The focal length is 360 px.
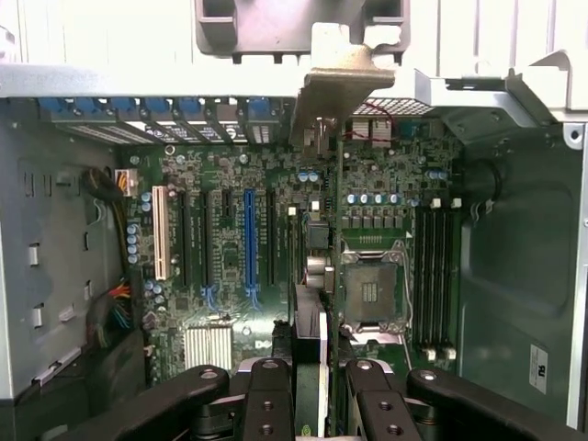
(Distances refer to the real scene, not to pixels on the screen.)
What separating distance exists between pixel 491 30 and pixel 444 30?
0.049 metres

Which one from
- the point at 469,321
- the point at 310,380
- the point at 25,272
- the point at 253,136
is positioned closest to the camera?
the point at 310,380

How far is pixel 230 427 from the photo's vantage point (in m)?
0.095

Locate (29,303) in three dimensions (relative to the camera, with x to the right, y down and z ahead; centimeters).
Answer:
(-15.8, 4.7, 21.4)

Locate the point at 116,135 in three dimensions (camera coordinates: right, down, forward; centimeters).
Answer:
(-13.6, -6.9, 27.7)

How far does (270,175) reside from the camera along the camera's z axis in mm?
342

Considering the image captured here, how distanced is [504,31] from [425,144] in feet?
0.485

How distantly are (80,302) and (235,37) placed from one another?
26.4 cm

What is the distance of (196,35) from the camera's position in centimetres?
33.6

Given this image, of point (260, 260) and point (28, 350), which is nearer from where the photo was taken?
point (28, 350)

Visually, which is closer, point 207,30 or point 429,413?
point 429,413

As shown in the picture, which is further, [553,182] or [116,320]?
[116,320]

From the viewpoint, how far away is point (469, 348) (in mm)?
345

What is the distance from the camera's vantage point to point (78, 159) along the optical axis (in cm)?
27.0

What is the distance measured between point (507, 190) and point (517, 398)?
160 mm

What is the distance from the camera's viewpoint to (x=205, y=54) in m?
0.349

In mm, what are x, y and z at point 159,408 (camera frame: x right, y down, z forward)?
(-31, 43, 83)

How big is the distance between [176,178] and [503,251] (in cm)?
28.9

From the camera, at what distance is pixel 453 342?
1.186 ft

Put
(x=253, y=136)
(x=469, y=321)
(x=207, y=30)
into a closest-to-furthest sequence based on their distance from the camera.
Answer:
(x=253, y=136) → (x=207, y=30) → (x=469, y=321)

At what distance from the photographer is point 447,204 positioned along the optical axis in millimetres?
342

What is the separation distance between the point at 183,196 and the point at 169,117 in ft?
0.372

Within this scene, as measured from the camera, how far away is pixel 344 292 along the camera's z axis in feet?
1.157
